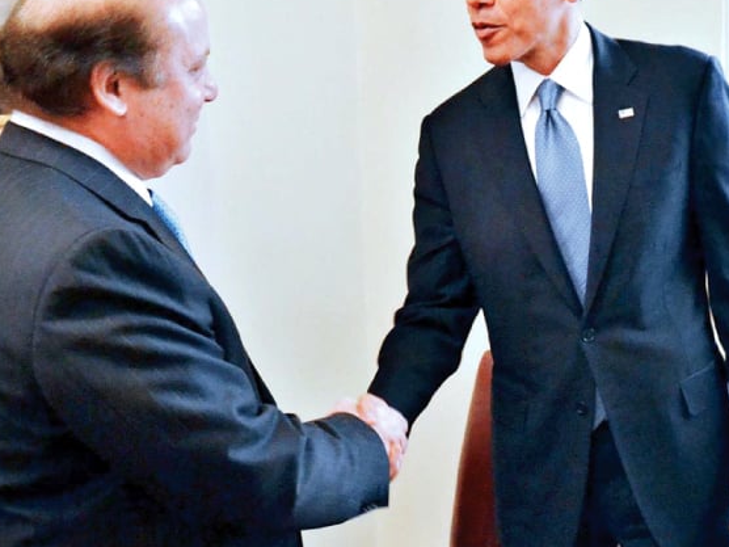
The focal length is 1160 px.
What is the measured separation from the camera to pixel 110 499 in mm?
1591

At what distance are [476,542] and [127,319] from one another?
1.70 m

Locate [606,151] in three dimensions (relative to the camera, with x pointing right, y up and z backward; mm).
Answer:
(435, 219, -2084)

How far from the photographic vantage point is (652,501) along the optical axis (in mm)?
2082

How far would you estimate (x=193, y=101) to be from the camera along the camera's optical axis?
1.71 m

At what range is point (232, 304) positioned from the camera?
12.7ft

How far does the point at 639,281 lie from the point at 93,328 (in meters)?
1.02

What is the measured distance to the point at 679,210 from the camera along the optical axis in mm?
2068

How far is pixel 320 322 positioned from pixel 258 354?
247 millimetres

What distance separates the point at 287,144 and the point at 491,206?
179cm

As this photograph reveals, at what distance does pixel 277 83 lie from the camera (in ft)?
12.6

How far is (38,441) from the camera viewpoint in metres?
1.55

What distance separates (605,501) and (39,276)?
3.82 feet

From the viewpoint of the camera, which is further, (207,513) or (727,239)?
(727,239)

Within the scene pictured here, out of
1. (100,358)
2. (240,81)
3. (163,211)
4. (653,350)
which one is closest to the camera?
(100,358)

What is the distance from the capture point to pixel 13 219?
154cm

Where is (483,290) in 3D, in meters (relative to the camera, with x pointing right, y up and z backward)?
(0.23, -0.03, -2.21)

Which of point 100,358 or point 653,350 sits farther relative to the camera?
point 653,350

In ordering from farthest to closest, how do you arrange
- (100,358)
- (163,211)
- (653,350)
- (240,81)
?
(240,81) > (653,350) > (163,211) > (100,358)

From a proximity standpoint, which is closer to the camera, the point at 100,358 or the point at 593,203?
the point at 100,358

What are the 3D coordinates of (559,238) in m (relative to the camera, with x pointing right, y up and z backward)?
(0.36, 0.07, -2.14)

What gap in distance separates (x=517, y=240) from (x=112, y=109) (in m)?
0.83

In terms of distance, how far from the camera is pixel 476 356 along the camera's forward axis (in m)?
3.67
